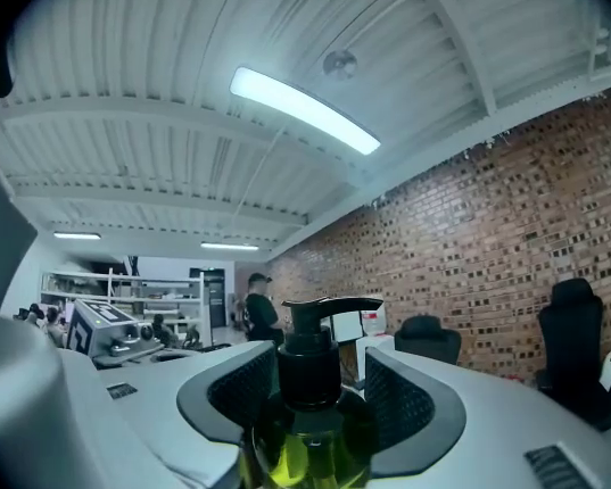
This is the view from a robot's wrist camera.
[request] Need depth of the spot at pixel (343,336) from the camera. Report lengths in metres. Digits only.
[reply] 2.8
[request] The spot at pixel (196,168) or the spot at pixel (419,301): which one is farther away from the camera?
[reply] spot at pixel (196,168)
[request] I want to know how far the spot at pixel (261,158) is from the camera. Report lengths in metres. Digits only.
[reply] 2.9
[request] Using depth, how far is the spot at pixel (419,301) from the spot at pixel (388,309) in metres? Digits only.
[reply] 0.6
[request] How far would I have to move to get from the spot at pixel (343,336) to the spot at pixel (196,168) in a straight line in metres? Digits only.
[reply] 4.2
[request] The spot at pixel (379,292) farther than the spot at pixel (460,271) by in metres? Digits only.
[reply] 1.0
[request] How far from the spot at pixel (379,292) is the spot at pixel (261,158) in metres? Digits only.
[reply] 3.2
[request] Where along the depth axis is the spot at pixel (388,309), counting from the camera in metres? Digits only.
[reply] 2.6
